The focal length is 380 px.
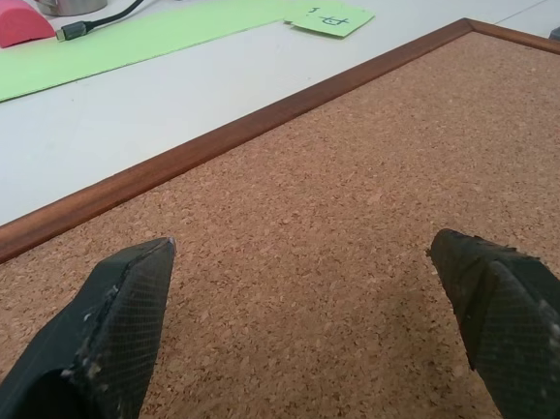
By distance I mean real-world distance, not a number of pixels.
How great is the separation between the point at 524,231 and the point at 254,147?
121mm

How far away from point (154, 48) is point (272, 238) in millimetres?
246

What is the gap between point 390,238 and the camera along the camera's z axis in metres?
0.144

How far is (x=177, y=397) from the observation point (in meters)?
0.103

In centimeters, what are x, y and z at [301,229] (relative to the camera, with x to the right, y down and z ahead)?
(0.8, 0.8, 14.8)

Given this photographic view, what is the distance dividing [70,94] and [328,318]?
0.241 m

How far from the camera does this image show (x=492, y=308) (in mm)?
76

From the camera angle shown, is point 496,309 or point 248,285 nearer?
point 496,309

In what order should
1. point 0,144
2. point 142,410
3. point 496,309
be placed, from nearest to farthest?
point 496,309 < point 142,410 < point 0,144

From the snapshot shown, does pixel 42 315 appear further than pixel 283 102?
No

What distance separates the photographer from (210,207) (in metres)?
0.159

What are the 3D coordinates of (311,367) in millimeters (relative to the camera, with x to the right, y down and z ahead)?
(9, 45, 109)

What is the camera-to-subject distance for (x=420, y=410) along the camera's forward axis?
100mm

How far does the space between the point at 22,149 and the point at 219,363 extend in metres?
0.179

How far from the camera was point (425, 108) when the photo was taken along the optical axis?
0.214 meters

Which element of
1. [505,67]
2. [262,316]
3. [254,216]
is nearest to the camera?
[262,316]

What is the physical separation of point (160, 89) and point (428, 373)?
9.29 inches

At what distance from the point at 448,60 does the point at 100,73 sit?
0.250 metres

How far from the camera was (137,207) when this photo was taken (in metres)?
0.160

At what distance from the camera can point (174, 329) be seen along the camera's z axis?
0.118 m

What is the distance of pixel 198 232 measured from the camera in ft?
0.485

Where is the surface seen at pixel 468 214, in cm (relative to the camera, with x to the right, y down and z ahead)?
(7.5, 0.2, 15.3)

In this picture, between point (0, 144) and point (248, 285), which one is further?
point (0, 144)
